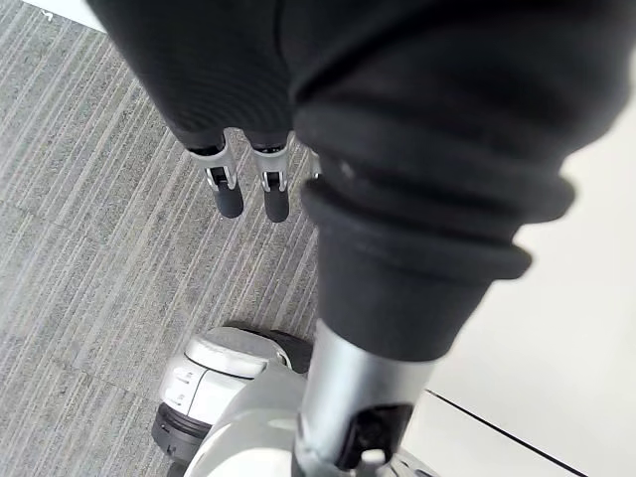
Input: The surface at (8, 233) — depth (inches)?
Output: 22.6 inches from the camera.
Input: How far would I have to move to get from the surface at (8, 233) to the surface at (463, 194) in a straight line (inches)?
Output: Roughly 32.4 inches.
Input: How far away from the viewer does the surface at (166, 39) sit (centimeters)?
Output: Maybe 6.6 centimeters.
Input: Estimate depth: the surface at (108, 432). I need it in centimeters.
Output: Estimated at 57.3 centimeters.
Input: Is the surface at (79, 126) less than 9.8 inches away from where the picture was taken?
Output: No.
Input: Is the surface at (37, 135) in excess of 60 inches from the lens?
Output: No.
